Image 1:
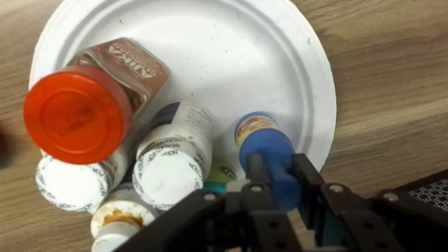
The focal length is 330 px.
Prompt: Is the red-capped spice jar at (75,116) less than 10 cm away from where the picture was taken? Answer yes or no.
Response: no

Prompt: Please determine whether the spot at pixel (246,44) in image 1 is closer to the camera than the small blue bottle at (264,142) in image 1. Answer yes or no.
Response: no

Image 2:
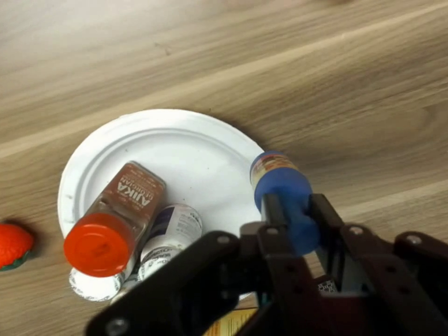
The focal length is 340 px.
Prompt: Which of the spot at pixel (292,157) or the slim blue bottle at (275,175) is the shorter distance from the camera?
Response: the slim blue bottle at (275,175)

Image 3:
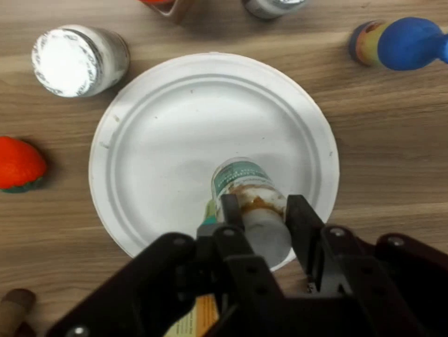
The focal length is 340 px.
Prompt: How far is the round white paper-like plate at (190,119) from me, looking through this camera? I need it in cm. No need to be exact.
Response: around 30 cm

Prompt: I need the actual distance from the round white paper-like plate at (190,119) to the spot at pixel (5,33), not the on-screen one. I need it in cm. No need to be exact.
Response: around 17 cm

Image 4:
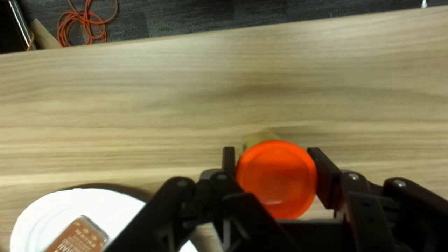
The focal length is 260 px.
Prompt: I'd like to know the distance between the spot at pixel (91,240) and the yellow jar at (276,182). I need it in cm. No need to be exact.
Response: around 22 cm

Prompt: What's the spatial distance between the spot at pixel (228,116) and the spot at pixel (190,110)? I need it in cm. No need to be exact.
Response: around 3 cm

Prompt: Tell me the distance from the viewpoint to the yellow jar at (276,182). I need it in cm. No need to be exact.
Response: around 15 cm

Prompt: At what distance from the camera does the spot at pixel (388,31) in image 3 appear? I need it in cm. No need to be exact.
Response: around 23 cm

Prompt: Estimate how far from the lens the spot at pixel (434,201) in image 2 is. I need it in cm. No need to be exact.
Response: around 33 cm

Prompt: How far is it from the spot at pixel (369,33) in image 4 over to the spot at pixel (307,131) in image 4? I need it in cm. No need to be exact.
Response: around 9 cm

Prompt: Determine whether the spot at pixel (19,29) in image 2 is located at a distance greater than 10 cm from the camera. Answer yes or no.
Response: yes

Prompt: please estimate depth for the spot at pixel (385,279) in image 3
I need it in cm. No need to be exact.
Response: around 10 cm

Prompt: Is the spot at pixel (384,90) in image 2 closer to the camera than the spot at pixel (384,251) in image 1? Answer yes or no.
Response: no

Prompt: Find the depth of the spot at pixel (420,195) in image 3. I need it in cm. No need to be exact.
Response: around 34 cm

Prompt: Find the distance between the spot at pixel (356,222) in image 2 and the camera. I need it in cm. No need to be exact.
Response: around 34 cm

